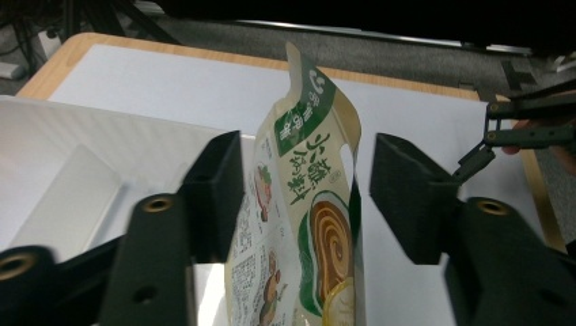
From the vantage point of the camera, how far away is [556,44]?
1377mm

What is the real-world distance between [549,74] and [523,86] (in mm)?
193

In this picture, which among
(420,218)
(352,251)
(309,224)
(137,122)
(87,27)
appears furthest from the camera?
(87,27)

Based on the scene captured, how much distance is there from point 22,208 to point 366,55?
1491mm

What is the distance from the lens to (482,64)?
1.465 metres

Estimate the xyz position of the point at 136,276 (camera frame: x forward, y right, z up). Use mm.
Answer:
(53, -27, -20)

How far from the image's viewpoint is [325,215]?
11.3 cm

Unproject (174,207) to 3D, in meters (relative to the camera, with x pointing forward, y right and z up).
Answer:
(0.072, -0.028, -0.011)

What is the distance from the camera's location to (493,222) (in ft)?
0.220

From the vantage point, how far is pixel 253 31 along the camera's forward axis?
152.6cm

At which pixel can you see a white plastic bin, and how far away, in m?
(67,169), 0.208 m

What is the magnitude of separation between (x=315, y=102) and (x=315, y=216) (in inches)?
1.99

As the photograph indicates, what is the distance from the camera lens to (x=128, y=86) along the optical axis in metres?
0.343

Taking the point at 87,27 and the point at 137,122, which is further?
the point at 87,27

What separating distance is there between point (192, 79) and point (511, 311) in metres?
0.361

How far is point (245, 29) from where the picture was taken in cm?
153.8

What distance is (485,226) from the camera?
2.59 inches

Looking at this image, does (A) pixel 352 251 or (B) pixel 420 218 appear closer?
(B) pixel 420 218
